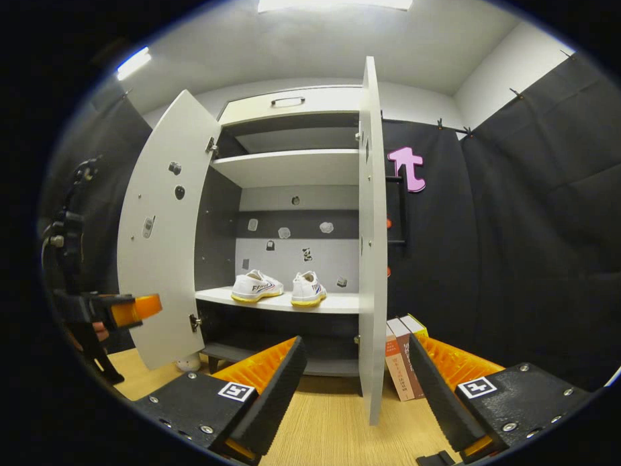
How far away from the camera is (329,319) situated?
0.712 metres

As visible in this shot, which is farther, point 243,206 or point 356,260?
point 243,206

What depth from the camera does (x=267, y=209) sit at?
856mm

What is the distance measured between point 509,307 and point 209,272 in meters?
1.174

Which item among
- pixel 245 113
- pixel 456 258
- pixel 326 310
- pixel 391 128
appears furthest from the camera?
pixel 391 128

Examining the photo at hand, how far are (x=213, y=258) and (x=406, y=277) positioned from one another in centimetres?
78.8

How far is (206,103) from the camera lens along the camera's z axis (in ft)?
5.616

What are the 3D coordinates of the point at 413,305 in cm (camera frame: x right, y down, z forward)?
(44.5, 37.0, 82.2)

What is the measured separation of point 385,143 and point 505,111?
70.8 centimetres

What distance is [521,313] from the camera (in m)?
0.464

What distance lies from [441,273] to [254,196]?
0.908 meters

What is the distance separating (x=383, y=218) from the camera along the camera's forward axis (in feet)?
0.760

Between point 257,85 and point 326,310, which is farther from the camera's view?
point 257,85

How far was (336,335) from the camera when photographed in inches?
27.06

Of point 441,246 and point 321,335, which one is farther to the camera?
point 441,246

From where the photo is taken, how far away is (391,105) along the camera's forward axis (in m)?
1.528

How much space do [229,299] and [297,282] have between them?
0.209 m

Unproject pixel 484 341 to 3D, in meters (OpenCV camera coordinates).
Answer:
(0.772, 0.587, 0.622)

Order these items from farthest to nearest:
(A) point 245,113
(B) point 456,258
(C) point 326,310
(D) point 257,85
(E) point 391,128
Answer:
(D) point 257,85 > (E) point 391,128 > (B) point 456,258 > (A) point 245,113 > (C) point 326,310

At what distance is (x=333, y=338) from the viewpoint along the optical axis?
2.139ft

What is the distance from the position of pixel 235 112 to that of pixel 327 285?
80.2cm

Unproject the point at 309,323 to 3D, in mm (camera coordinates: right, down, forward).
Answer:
(-15, 372, 721)

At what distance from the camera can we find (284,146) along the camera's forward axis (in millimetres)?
816
